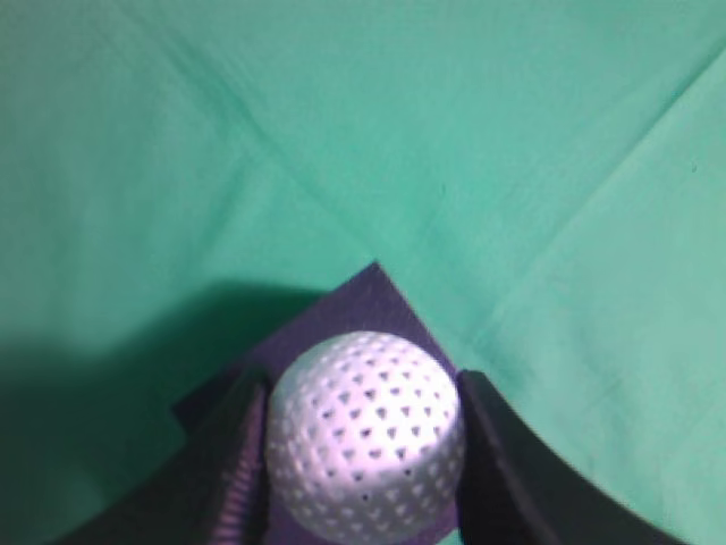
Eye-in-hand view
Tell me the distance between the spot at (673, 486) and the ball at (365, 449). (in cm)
21.7 centimetres.
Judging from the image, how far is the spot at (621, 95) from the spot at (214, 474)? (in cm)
29.0 centimetres.
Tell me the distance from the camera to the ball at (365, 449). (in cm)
9.7 centimetres.
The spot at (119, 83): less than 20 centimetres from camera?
No.
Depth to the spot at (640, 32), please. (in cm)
30.3 centimetres.
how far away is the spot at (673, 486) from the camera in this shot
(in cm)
25.0 centimetres.
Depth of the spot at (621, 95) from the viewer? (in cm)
29.5 centimetres.
